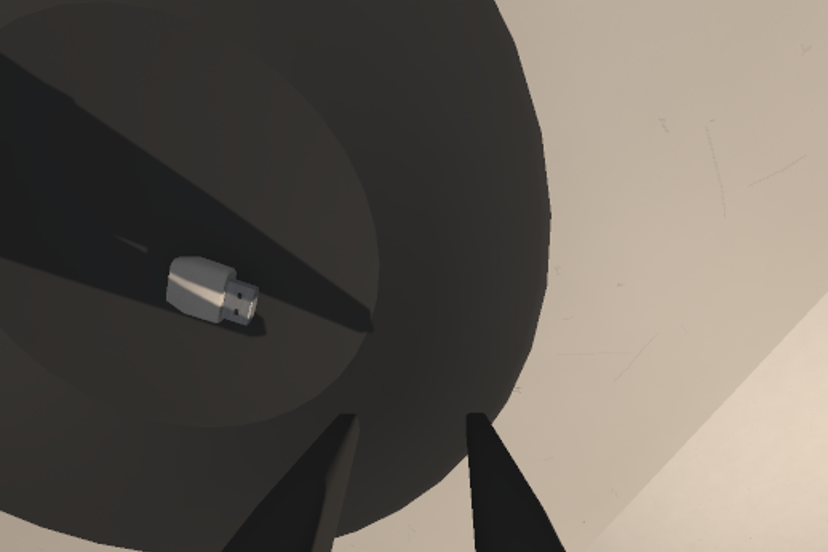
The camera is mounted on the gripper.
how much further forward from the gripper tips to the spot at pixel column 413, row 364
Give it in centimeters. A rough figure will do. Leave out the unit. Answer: 2
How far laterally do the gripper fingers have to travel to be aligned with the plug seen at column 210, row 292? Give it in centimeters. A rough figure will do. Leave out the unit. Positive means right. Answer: -7
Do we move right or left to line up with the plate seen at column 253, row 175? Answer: left
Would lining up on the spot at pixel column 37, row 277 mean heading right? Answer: No
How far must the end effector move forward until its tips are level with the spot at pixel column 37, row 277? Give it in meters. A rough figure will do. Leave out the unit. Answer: 0.02
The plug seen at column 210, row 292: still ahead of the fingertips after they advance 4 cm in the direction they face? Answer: No
